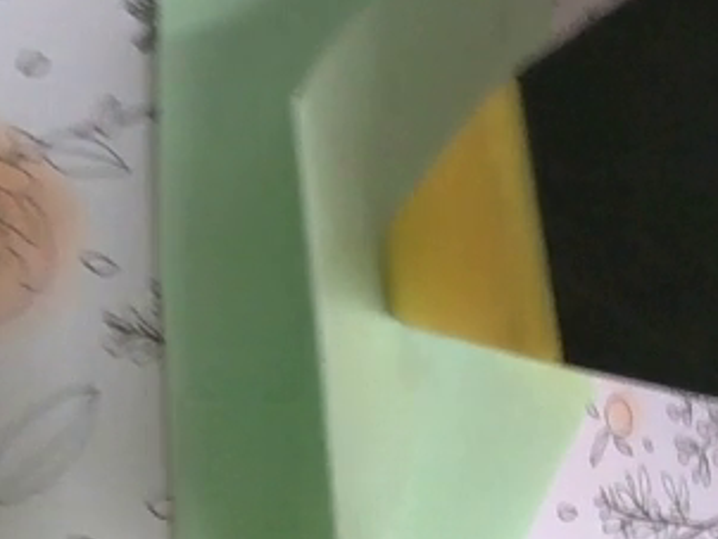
How far is the paper sheet located at 238,373 from me, looking through this camera? Tell me briefly.
Answer:
The paper sheet located at 238,373 sits about 15.0 centimetres away.
